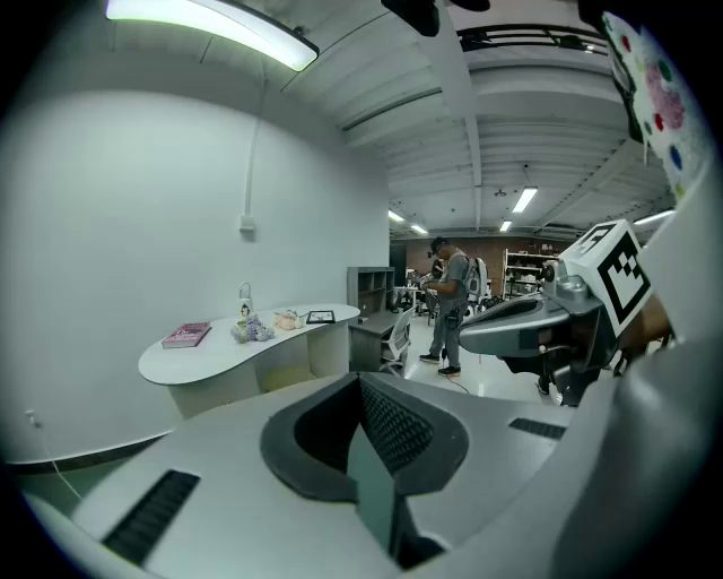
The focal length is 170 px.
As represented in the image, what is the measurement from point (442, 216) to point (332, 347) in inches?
199.72

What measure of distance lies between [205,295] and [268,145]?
1110 mm

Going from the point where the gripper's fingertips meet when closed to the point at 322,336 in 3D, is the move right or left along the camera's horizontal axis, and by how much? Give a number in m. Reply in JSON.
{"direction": "left", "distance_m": 0.227}

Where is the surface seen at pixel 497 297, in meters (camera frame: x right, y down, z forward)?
(4.300, 0.244, 4.416)

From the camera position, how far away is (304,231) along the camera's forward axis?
1.29m

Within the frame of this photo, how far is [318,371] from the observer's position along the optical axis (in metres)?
1.04

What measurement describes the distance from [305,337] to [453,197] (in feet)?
13.20

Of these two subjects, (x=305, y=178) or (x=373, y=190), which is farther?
(x=373, y=190)

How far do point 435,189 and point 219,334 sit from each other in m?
3.77

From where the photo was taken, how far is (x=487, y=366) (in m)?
1.91

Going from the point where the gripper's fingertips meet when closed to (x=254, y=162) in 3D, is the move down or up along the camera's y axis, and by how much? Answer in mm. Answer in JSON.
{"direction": "up", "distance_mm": 917}

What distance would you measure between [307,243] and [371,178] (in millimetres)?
1347

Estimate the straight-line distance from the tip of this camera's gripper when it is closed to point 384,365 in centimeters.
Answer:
206.4

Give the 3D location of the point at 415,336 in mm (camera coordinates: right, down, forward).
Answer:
(1079, 890, 3112)

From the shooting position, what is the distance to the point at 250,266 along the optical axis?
980 millimetres

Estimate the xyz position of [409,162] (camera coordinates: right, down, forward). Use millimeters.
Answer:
(753, -1907, 2127)

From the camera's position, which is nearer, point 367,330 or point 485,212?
point 367,330

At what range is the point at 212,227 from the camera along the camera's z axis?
766 mm

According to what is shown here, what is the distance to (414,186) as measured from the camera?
284.2 cm

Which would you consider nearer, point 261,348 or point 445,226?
point 261,348

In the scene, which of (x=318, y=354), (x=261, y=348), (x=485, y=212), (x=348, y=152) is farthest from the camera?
(x=485, y=212)

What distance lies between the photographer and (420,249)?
16.563 feet

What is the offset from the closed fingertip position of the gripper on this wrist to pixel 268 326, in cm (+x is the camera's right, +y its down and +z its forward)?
(-46.3, 12.8, 67.6)

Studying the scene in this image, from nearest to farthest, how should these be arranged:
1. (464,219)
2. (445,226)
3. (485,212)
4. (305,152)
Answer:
(305,152) → (485,212) → (464,219) → (445,226)

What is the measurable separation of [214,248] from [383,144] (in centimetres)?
224.1

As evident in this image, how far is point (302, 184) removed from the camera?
1.21 meters

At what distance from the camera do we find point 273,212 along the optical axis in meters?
1.06
